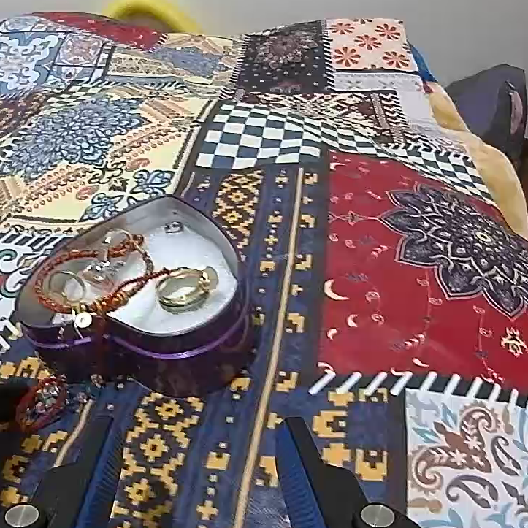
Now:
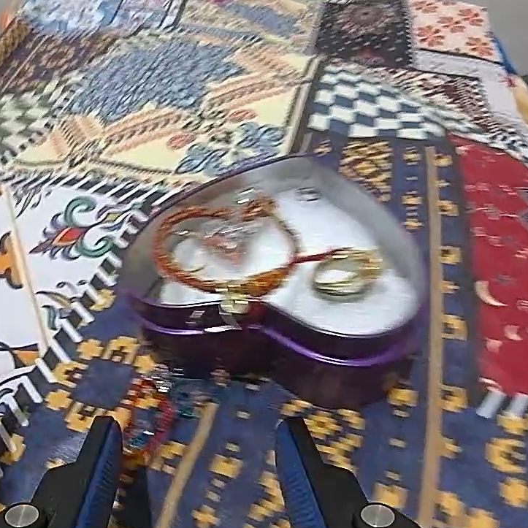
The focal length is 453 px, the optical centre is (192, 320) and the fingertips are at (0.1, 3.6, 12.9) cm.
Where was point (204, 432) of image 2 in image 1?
[82, 422]
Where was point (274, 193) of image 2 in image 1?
[147, 230]
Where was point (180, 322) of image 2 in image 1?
[52, 338]
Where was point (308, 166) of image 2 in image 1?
[172, 204]
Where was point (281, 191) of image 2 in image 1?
[153, 228]
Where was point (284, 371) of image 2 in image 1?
[146, 372]
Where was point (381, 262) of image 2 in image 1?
[214, 276]
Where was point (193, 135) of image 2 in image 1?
[96, 186]
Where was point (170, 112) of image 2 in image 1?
[79, 168]
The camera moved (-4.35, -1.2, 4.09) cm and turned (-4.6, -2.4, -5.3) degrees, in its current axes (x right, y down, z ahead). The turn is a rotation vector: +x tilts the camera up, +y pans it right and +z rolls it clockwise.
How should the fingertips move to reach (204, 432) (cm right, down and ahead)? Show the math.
In image 1: (82, 422)
Lens distortion: small
Without the rotation = (82, 422) rotated by (4.6, 2.4, 5.3) degrees = (96, 374)
Parallax in x = 96 - 204 = -108 px
Pixels from centre = 96 - 192 = -96 px
Depth = (focal length * move right - pixels from centre * move ahead) / parallax = (453 * (-4.35) - (-96) * 4.09) / (-108) = (-1970.55 - (-392.64)) / (-108) = -1577.91 / (-108) = 14.6 cm
Right of the camera = (x - centre x) * depth / focal length = (204 - 192) * 14.6 / 453 = 0.4 cm
Down from the camera = (y - centre y) * depth / focal length = (432 - 320) * 14.6 / 453 = 3.6 cm
Offset = (right, down, depth) - fingertips = (0.4, 3.6, 14.6) - (0.1, 3.6, 12.9) = (0.3, 0.0, 1.7) cm
If I closed now, would that point be between the fingertips? no
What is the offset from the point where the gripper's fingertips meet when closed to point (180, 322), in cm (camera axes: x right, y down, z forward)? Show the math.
In image 1: (52, 338)
Lens distortion: small
Without the rotation = (52, 338) rotated by (4.6, 2.4, 5.3) degrees = (73, 290)
Parallax in x = 73 - 180 = -107 px
Pixels from centre = 73 - 192 = -119 px
Depth = (focal length * move right - pixels from centre * move ahead) / parallax = (453 * (-4.35) - (-119) * 4.09) / (-107) = (-1970.55 - (-486.71)) / (-107) = -1483.84 / (-107) = 13.9 cm
Right of the camera = (x - centre x) * depth / focal length = (180 - 192) * 13.9 / 453 = -0.4 cm
Down from the camera = (y - centre y) * depth / focal length = (322 - 320) * 13.9 / 453 = 0.1 cm
Offset = (right, down, depth) - fingertips = (-0.4, 0.1, 13.9) - (0.1, 3.6, 12.9) = (-0.5, -3.5, 1.0) cm
If I closed now, would that point be between the fingertips? no
